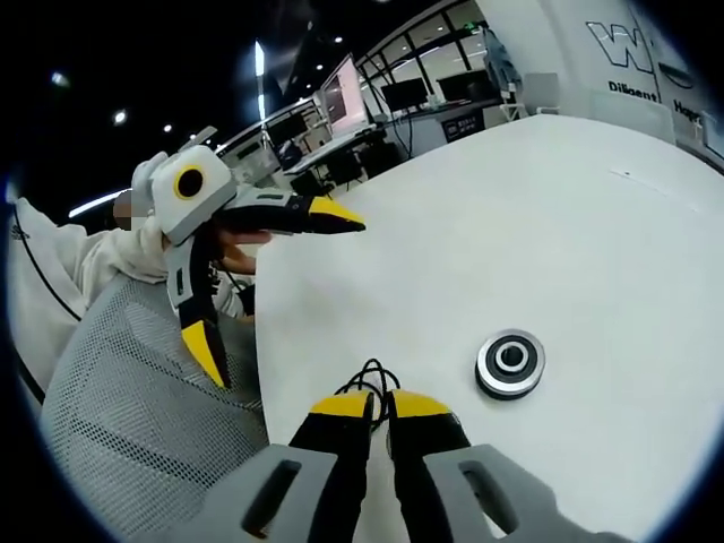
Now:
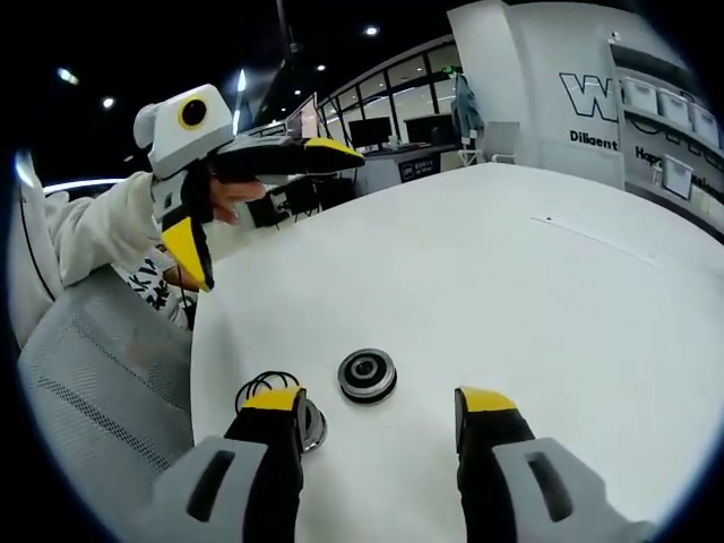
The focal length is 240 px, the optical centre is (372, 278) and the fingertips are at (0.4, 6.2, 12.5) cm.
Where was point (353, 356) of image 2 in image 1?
[498, 342]
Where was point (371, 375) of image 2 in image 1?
[521, 365]
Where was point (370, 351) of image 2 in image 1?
[512, 333]
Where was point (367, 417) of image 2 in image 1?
[507, 415]
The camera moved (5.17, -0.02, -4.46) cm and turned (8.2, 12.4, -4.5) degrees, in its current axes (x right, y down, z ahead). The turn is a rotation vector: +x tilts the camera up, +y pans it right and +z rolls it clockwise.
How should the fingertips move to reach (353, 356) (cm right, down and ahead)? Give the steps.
Match in image 1: (498, 342)
Lens distortion: too large to triangulate
Estimated depth ≈ 17.4 cm
Right of the camera ≈ -1.5 cm
Down from the camera ≈ 5.9 cm
From the fingertips = (right, down, depth) - fingertips = (-1.5, 5.9, 17.4) - (0.4, 6.2, 12.5) = (-1.9, -0.3, 4.9) cm
Between the fingers? no
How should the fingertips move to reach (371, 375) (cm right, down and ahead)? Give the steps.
Match in image 1: (521, 365)
Lens distortion: too large to triangulate
Estimated depth ≈ 15.6 cm
Right of the camera ≈ -0.1 cm
Down from the camera ≈ 6.7 cm
From the fingertips = (right, down, depth) - fingertips = (-0.1, 6.7, 15.6) - (0.4, 6.2, 12.5) = (-0.5, 0.5, 3.1) cm
Between the fingers? no
